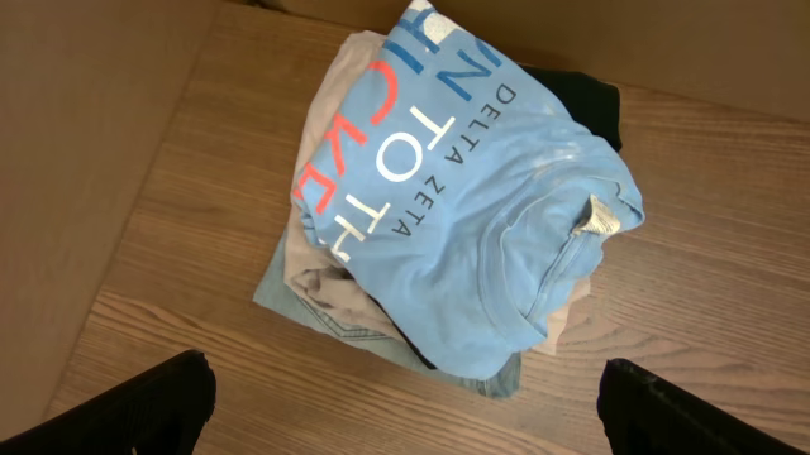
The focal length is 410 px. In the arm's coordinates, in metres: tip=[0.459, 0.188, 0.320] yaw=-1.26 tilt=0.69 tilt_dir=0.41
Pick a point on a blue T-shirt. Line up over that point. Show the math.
Blue T-shirt: at (465, 195)
Where the gripper would land: (426, 338)
Gap right in the image ≈ 0.030 m
Gap up in the image ≈ 0.108 m
Image right, in the arm's axes = (cos(yaw), sin(yaw)) = (cos(-1.26), sin(-1.26)) = (0.306, -0.952)
Image up, in the arm's axes = (-sin(yaw), cos(yaw)) = (0.952, 0.306)
Move = gap right × image right + gap up × image up = 0.030 × (0.306, -0.952) + 0.108 × (0.952, 0.306) = (0.112, 0.004) m
Target = tip + move = (0.459, 0.188) + (0.112, 0.004) = (0.571, 0.192) m
Distance to move = √(0.112² + 0.004²) = 0.112 m
Lined up to begin with (within 0.02 m)? 0.112 ≥ 0.02, so no
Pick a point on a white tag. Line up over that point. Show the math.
White tag: at (600, 223)
Where the gripper would land: (426, 338)
Gap right in the image ≈ 0.122 m
Gap up in the image ≈ 0.081 m
Image right, in the arm's axes = (cos(yaw), sin(yaw)) = (cos(-1.26), sin(-1.26)) = (0.306, -0.952)
Image up, in the arm's axes = (-sin(yaw), cos(yaw)) = (0.952, 0.306)
Move = gap right × image right + gap up × image up = 0.122 × (0.306, -0.952) + 0.081 × (0.952, 0.306) = (0.114, -0.091) m
Target = tip + move = (0.459, 0.188) + (0.114, -0.091) = (0.573, 0.097) m
Distance to move = √(0.114² + (-0.091)²) = 0.146 m
Lined up to begin with (within 0.02 m)? 0.146 ≥ 0.02, so no
